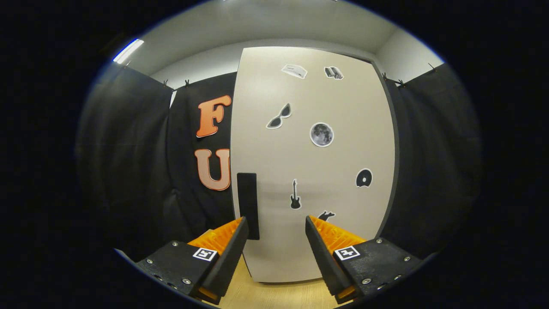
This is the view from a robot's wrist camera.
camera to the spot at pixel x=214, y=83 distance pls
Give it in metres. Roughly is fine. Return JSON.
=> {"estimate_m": 0.80}
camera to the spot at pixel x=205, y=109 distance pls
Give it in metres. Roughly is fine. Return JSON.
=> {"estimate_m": 0.81}
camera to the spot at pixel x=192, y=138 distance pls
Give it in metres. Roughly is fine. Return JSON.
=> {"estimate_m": 0.83}
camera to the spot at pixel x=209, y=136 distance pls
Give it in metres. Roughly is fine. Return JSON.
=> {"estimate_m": 0.82}
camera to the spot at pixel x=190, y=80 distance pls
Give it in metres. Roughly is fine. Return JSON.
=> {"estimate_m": 0.84}
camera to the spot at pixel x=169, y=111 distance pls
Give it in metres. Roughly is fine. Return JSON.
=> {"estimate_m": 0.81}
